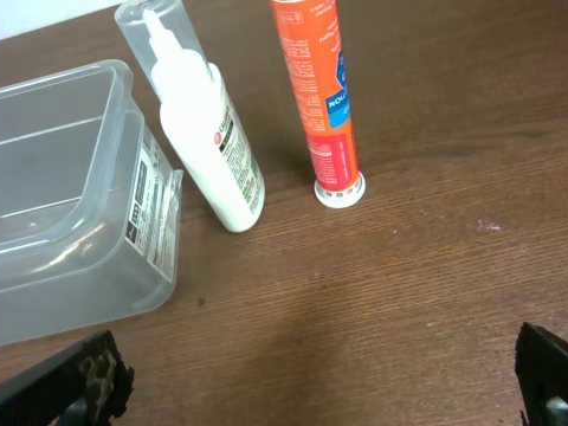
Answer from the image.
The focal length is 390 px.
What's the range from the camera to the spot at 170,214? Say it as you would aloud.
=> Twenty-seven centimetres
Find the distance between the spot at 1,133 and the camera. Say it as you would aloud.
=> Twenty-seven centimetres
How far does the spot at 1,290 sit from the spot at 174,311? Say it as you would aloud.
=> Nine centimetres
